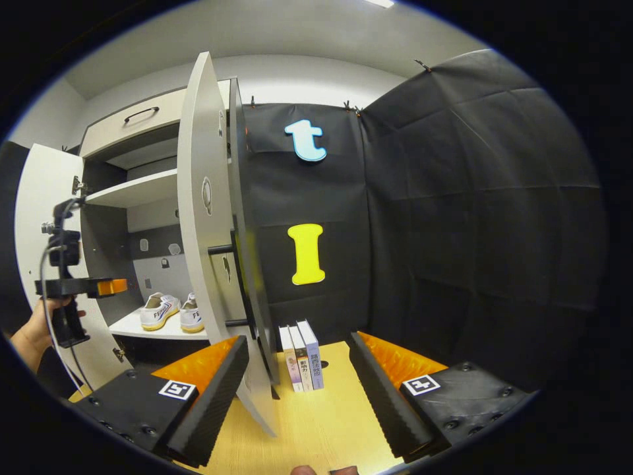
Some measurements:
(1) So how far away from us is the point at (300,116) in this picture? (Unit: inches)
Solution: About 38.2 inches from the camera.
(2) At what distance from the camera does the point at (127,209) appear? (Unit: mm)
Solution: The depth is 579 millimeters.
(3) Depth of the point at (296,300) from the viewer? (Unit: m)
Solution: Somewhere near 0.975 meters.
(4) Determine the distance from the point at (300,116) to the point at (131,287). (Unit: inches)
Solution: Straight line: 48.0 inches.
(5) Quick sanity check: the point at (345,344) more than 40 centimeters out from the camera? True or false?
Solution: True
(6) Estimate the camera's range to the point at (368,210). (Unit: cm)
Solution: That's 105.9 centimeters.
